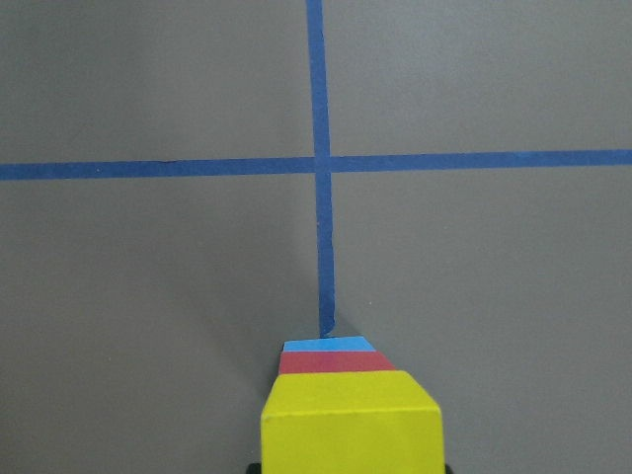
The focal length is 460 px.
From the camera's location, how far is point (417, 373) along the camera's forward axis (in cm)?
28.3

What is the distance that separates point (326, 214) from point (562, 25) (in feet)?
0.643

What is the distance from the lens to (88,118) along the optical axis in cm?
28.1

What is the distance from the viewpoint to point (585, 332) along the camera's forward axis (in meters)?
0.287

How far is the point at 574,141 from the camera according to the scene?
11.48 inches

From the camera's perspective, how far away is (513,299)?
0.286 meters

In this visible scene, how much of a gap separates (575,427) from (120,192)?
317mm

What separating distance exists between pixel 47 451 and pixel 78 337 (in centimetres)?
7.0

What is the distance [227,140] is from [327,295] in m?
0.114

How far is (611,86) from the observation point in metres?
0.294

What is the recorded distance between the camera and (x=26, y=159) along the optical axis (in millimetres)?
279

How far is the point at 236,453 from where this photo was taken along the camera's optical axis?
277mm

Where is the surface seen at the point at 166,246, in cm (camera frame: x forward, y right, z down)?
(28.0, -9.1, 0.5)

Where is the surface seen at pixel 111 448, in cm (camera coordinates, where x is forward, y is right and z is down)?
(27.4, -12.3, 12.6)

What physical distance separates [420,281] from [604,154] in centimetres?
14.5

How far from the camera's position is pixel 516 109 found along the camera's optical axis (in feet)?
0.955

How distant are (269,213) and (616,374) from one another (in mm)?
240

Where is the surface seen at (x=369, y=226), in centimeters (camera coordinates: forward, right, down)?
(28.5, 3.3, -0.8)
